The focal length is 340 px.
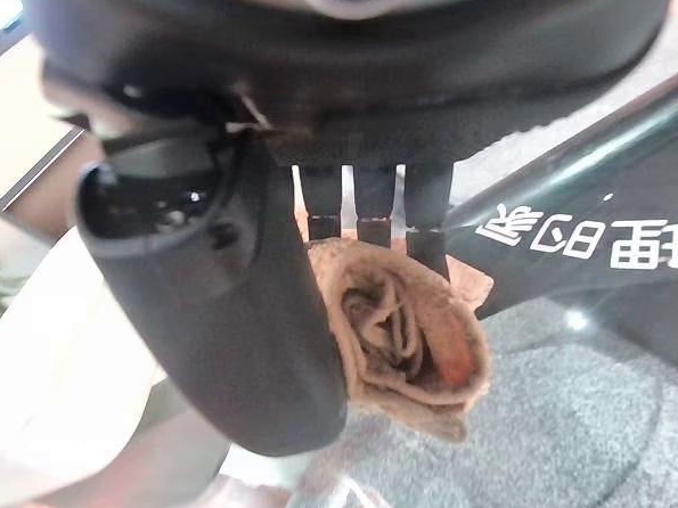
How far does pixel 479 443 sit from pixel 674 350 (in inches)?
3.37

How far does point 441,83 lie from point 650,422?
0.498 ft

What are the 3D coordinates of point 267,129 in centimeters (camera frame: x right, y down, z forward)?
(-1.1, -2.0, 5.5)

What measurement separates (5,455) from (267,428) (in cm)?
22.0

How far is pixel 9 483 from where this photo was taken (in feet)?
0.680

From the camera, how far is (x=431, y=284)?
89mm

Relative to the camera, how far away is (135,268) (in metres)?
0.049

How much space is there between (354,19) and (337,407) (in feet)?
0.232

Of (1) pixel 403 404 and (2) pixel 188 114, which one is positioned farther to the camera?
(1) pixel 403 404

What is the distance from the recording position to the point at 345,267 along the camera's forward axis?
3.57 inches

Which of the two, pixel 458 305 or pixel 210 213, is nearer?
pixel 210 213

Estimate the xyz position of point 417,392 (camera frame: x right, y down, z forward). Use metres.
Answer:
(0.019, 0.034, 0.085)

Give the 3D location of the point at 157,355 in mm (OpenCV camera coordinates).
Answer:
(-31, 18, 59)

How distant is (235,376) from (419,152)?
5.4 cm

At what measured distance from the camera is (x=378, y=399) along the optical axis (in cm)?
8.4

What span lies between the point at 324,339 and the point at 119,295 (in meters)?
0.037

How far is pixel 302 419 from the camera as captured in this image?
0.072m

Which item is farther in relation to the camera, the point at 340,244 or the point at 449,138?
the point at 340,244

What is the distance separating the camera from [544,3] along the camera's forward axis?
0.131 feet

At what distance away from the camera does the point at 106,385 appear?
23.0 centimetres

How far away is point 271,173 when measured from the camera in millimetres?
56
